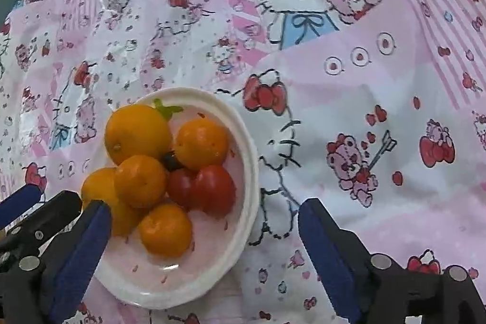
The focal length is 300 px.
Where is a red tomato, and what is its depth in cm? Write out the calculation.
Position in the image: (212, 187)
Endpoints: (211, 216), (216, 165)
Span in pixels = sqrt((216 - 211)^2 + (216 - 165)^2) = 51 px
Real span: about 3.9 cm
Distance = focal length * real span / span in pixels = 300 * 3.9 / 51 = 22.9 cm
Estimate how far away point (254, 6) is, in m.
0.271
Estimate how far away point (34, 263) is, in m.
0.068
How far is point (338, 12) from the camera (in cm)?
21.4
